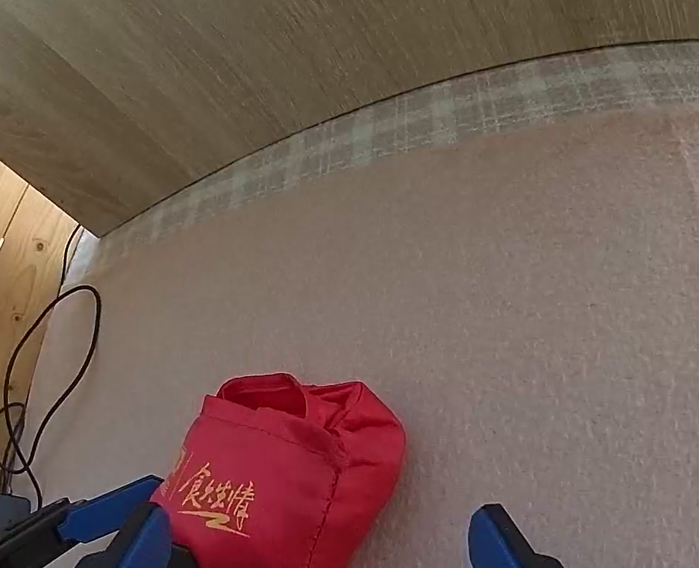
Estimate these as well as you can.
Which is nearer in depth, point column 697, row 332 or point column 416, row 394?
Answer: Point column 697, row 332.
How far does the camera sit from point column 443, row 210?
Answer: About 7.6 inches from the camera.
Give me the depth of point column 283, row 428.
Answer: Looks like 5.3 inches.
How far off is point column 352, row 300 from whoever took this picture?
Answer: It's about 7.8 inches away.
How far is point column 185, row 255 from me, looking through this camera?
Answer: Close to 11.9 inches.
Give the depth of point column 216, row 425 relative to the camera.
Answer: Approximately 6.2 inches.
What's the as-the-crow-flies distance from point column 283, row 428 to point column 416, row 394?
Answer: Roughly 2.1 inches.
